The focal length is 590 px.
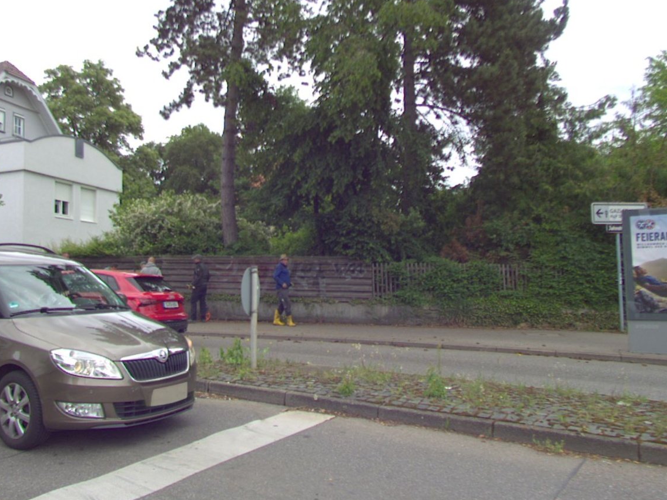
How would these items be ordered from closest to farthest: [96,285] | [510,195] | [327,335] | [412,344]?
1. [96,285]
2. [412,344]
3. [327,335]
4. [510,195]

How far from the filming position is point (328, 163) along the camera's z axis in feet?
48.5

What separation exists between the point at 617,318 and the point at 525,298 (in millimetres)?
2347

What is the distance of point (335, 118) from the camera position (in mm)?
13906

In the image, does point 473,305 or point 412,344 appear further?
point 473,305

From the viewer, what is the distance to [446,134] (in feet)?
61.7

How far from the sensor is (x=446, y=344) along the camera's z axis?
12.0 meters

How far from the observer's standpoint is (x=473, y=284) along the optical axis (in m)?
15.6

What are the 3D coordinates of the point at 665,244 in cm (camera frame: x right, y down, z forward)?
(577, -11, 1116)

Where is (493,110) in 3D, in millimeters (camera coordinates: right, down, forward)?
(3983, -3448, 15442)

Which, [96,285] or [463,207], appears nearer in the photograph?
[96,285]

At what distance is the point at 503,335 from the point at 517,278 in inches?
92.3

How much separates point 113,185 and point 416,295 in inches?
774

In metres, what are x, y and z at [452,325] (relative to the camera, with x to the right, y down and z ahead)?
(2.96, 1.86, 15.45)

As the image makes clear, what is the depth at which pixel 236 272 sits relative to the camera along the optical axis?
16.1 metres

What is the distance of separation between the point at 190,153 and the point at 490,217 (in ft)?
198

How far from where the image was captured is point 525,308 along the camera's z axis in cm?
1559

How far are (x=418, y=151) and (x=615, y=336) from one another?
6087mm

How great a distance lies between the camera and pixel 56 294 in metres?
6.16

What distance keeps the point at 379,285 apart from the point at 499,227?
3.39 metres

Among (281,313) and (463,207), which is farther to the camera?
(463,207)

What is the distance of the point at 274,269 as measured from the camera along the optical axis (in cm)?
1504

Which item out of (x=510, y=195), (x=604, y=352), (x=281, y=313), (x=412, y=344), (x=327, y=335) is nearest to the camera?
(x=604, y=352)
